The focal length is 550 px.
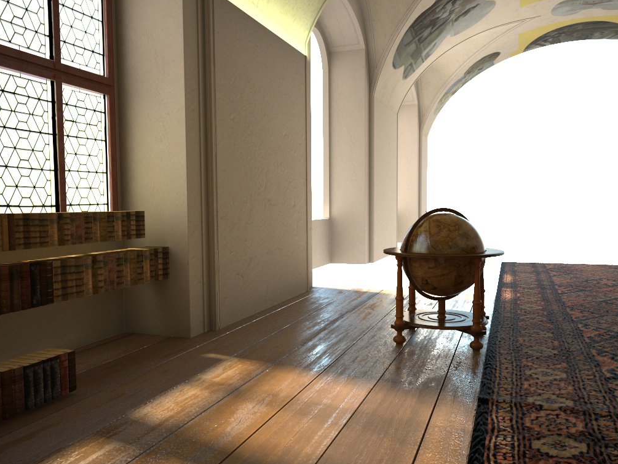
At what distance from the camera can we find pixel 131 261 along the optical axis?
219 inches

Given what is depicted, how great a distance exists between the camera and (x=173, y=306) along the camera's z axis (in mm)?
6193

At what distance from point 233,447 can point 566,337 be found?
415 cm

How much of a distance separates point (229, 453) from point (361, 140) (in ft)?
35.7

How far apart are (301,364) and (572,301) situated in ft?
16.3

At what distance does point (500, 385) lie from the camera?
14.3 ft

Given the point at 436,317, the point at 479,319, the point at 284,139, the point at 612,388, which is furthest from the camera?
the point at 284,139

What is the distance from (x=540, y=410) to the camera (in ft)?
12.6

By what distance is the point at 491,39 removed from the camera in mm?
18365

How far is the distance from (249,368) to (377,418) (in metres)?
1.55

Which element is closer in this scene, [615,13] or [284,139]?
[284,139]

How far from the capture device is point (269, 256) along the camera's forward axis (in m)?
7.92

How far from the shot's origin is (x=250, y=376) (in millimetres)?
4715

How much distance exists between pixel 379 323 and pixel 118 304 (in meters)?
3.15

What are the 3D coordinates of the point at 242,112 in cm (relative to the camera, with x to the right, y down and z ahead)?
(-86, -154, 709)

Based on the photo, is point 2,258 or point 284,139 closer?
point 2,258

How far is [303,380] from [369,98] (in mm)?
10277

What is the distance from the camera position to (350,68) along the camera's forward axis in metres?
13.4

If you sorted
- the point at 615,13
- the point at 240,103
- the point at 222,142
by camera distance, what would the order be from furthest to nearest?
the point at 615,13 → the point at 240,103 → the point at 222,142

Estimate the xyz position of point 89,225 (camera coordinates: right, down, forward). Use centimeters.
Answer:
(-201, -6, 500)

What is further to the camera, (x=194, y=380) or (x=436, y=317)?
(x=436, y=317)

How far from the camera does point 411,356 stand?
5.31 meters

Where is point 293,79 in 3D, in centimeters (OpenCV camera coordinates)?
(-25, -242, 870)
